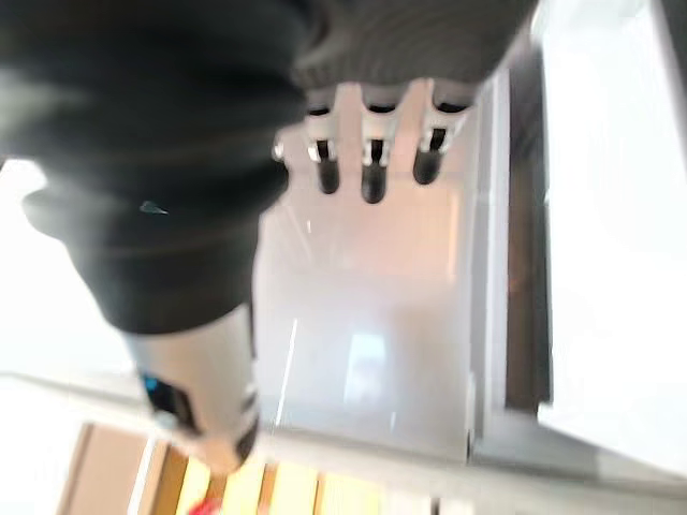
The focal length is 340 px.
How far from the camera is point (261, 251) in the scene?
1.862ft

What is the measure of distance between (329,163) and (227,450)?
0.448 feet

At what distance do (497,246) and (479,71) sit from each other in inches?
21.15

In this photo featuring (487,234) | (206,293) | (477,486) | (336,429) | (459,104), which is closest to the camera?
(206,293)

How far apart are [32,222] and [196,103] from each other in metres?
0.032

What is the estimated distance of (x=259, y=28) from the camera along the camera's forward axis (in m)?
0.048

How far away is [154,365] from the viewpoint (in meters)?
0.067

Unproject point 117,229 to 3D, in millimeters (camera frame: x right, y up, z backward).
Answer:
(-33, 7, -53)

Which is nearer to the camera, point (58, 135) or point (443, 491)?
point (58, 135)

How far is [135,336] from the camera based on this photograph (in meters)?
0.064

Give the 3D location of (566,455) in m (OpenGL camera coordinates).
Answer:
(0.293, -0.223, -0.416)

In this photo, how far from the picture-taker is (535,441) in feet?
1.410

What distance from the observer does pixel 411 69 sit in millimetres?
74

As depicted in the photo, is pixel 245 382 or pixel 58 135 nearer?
pixel 58 135

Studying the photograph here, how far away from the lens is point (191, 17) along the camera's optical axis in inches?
1.70

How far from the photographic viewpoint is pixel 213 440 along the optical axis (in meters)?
0.079

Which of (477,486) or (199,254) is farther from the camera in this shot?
(477,486)

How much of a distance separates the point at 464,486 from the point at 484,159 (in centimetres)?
50.3

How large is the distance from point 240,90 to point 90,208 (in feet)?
0.096

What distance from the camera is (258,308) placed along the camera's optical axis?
0.534 m

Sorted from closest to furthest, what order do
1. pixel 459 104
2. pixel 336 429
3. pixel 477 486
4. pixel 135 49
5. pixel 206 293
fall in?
pixel 135 49 → pixel 206 293 → pixel 459 104 → pixel 477 486 → pixel 336 429

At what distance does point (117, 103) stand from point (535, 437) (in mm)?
537

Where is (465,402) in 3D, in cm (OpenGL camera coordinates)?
(18.2, -17.0, -44.7)
